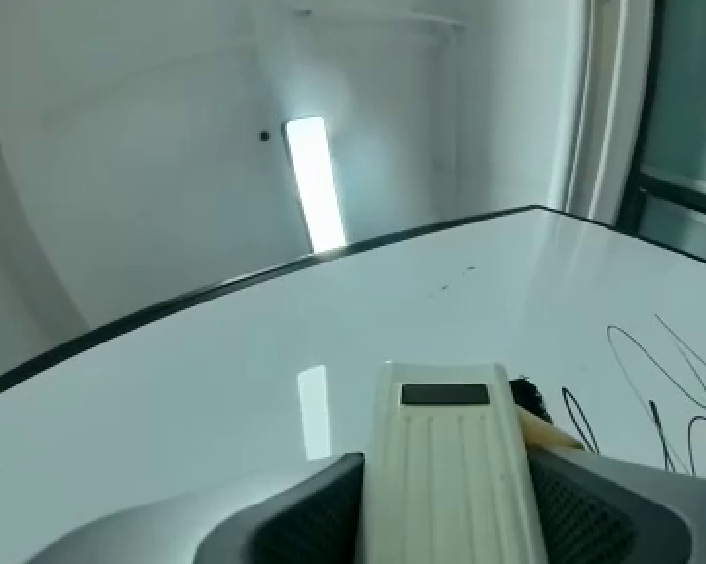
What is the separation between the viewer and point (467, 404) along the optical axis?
9.6 cm

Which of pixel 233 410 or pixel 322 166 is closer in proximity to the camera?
pixel 233 410

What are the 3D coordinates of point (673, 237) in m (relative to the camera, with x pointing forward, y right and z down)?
(1.272, 2.152, -0.400)

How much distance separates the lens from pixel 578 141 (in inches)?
47.94

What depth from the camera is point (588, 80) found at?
3.443ft

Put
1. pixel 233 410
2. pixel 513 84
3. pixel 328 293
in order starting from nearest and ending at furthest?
pixel 233 410, pixel 328 293, pixel 513 84

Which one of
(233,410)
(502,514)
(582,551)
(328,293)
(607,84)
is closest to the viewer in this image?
(582,551)

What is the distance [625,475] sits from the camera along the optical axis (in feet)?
0.159

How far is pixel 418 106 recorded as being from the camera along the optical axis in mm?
2050

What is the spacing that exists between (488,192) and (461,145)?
447 mm

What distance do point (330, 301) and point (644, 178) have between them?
235.9 cm

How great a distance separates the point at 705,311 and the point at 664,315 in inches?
3.06

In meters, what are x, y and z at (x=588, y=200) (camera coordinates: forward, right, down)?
(1.526, 1.504, -0.600)

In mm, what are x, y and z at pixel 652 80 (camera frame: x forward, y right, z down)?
(1075, 1750, -1395)

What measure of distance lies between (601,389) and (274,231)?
2.110 meters

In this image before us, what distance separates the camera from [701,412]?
0.267ft

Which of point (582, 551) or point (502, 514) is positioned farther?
point (502, 514)

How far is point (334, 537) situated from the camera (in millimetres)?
73

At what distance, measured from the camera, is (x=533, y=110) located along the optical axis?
1493 mm

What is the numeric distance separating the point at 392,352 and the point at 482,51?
2330 mm

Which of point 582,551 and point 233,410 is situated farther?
point 233,410

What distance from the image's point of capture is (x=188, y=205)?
5.909 feet

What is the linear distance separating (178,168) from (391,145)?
4.633 feet
